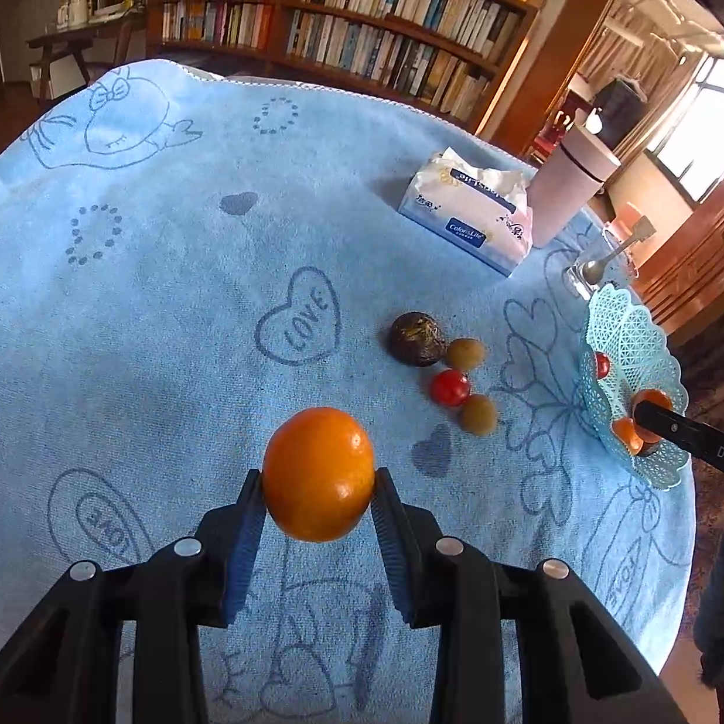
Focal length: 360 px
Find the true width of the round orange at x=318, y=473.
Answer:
The round orange at x=318, y=473 is approximately 3.5 cm in width.
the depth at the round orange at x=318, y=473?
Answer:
The distance between the lens and the round orange at x=318, y=473 is 10.3 cm.
